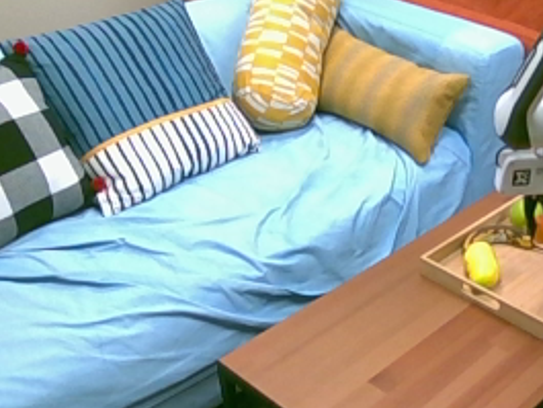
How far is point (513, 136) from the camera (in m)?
1.214
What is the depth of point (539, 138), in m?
1.216
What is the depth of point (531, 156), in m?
1.365
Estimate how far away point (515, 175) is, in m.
1.379
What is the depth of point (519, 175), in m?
1.380
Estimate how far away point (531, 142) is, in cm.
122.1
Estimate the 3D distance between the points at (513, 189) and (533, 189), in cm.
3.7
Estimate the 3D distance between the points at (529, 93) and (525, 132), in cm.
7.4
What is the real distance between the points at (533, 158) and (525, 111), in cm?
20.2
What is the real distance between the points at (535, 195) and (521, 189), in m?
0.036
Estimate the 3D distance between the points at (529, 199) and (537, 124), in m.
0.241
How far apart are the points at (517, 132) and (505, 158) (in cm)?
16.4
